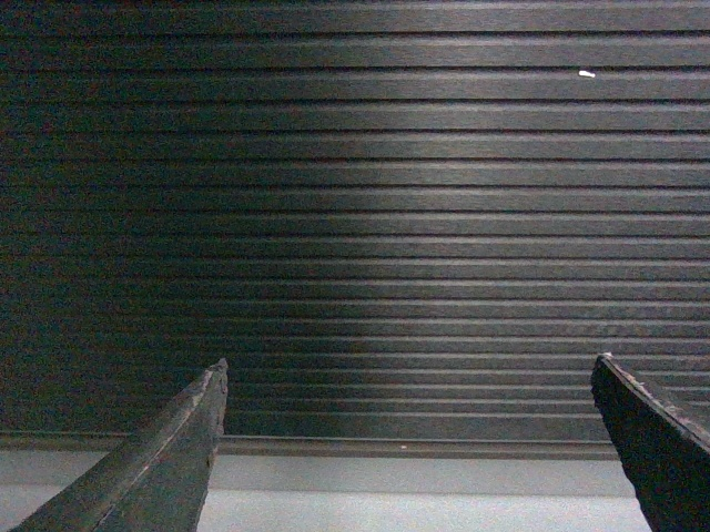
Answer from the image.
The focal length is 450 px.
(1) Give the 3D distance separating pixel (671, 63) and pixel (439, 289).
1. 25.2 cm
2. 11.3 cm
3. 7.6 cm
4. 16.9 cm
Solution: 1. 25.2 cm
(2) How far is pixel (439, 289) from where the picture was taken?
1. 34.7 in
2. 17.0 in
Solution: 2. 17.0 in
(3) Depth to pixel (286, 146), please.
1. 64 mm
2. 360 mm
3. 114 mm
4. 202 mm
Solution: 2. 360 mm
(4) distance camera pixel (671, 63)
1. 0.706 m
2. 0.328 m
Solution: 2. 0.328 m
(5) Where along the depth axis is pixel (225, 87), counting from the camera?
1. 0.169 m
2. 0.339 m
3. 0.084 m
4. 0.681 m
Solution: 2. 0.339 m
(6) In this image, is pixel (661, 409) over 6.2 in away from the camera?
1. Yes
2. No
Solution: 2. No
